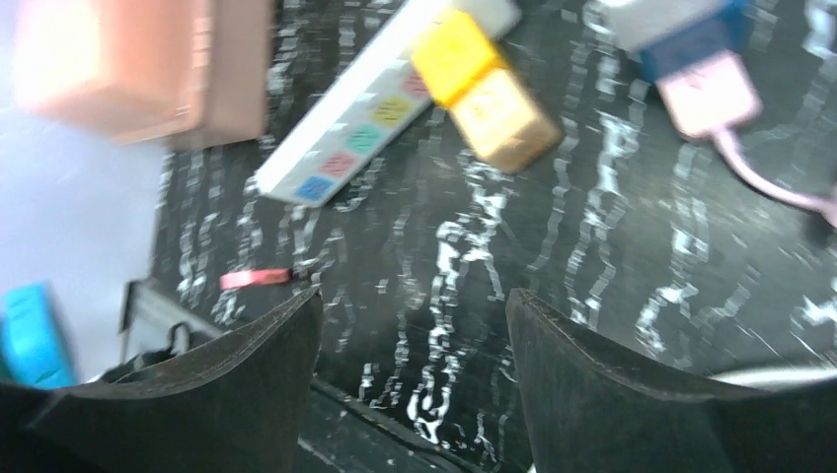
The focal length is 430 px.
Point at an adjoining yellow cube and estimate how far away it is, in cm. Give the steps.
Location: (457, 56)
Edge pixels: (423, 79), (484, 36)
Span in pixels = √((484 - 423)² + (79 - 36)²) = 75 px
True span ≈ 6.1 cm
Depth = focal length · true span / span in pixels = 430 · 6.1 / 75 = 35.0 cm
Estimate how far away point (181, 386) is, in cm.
6.5
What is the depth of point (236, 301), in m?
0.603
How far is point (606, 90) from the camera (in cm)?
34.8
